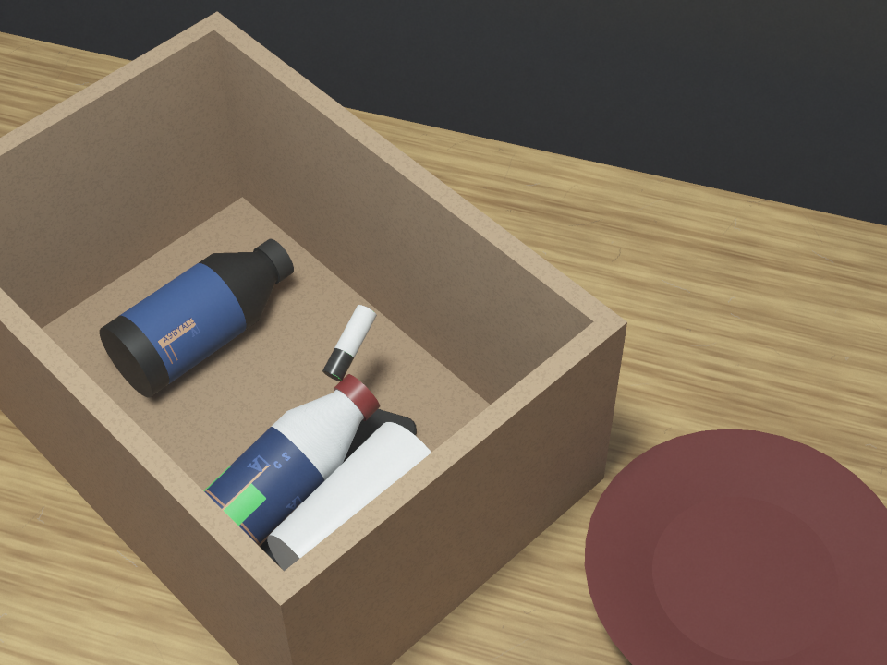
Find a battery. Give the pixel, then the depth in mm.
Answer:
(349, 343), 940 mm

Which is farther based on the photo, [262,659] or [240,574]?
[262,659]

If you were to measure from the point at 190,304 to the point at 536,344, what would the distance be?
24.6 centimetres

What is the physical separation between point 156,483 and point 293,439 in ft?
0.472

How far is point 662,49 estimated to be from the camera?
4.019 feet

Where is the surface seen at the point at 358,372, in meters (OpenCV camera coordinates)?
(-0.060, 0.028, 1.026)

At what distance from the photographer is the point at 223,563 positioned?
0.773 metres

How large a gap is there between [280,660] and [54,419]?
21.3 centimetres

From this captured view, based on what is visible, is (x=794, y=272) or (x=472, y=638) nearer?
(x=472, y=638)

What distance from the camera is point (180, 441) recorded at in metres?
0.992

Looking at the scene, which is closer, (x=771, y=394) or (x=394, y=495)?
(x=394, y=495)

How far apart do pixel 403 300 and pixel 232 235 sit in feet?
0.545

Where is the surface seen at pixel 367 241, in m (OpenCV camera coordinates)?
(-0.053, -0.063, 1.007)

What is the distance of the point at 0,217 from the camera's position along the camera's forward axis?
37.69 inches

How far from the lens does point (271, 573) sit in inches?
29.23

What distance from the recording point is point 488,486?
0.836 metres

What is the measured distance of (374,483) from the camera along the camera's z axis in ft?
2.920

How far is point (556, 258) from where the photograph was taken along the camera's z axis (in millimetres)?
1093
